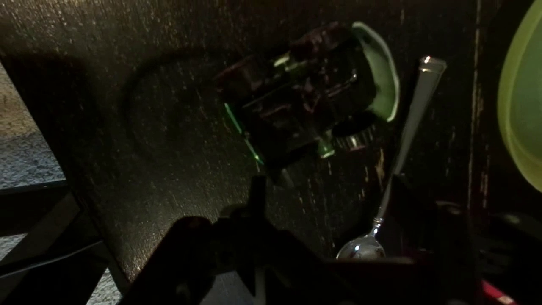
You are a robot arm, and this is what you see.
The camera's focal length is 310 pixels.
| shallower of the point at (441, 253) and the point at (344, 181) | point at (441, 253) |
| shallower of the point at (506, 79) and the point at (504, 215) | point at (504, 215) |
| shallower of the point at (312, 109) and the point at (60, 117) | point at (312, 109) |
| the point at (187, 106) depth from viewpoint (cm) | 18.6 |
